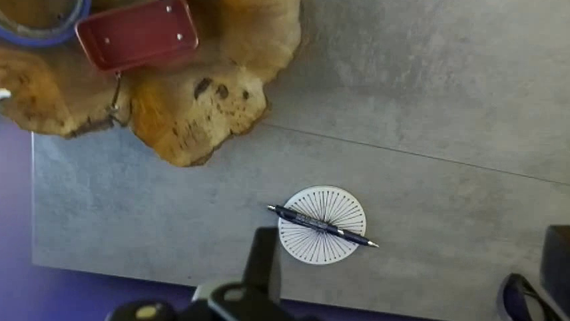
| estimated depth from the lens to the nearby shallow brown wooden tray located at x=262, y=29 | 0.459 meters |
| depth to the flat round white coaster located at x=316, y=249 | 0.583 meters |
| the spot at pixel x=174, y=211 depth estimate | 0.567 meters |
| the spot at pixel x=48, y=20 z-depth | 0.470 meters |
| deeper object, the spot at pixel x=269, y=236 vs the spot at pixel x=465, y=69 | the spot at pixel x=465, y=69 |
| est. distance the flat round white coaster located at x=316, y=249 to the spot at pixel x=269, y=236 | 0.443 meters |
